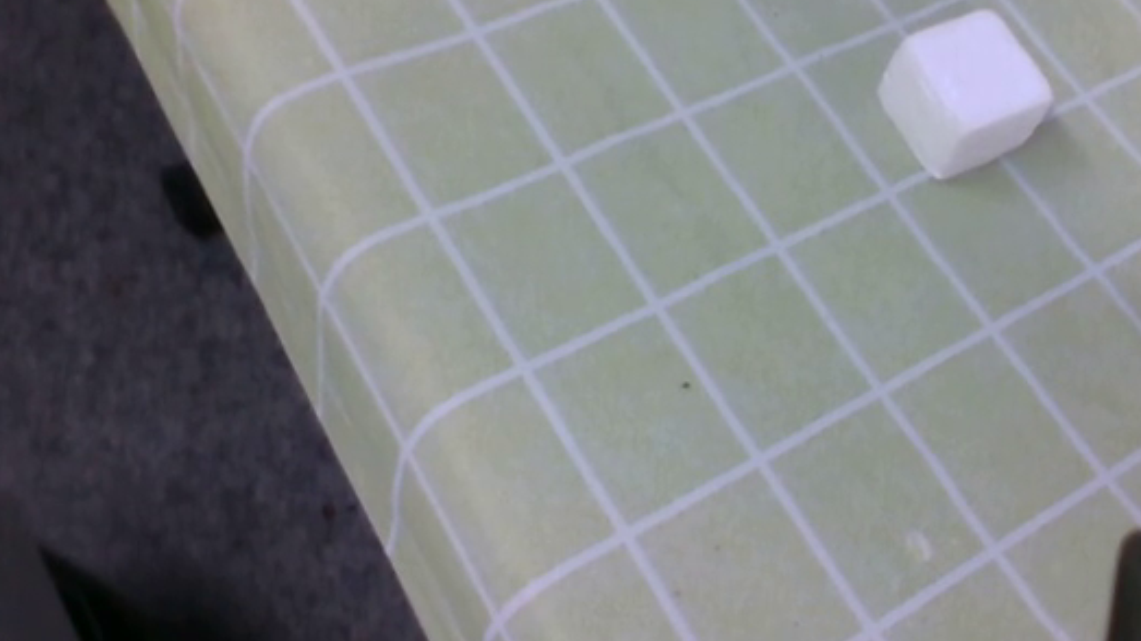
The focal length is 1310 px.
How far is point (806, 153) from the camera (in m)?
0.38
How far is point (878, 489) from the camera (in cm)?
33.6
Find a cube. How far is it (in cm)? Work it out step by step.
Position in the image: (965, 92)
Edge pixels: (901, 134), (1025, 49)
Span in pixels = √((1025 - 901)² + (134 - 49)²) = 150 px
Real span ≈ 4.2 cm
Depth = focal length × real span / span in pixels = 1310 × 4.2 / 150 = 36.7 cm
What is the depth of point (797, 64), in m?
0.40
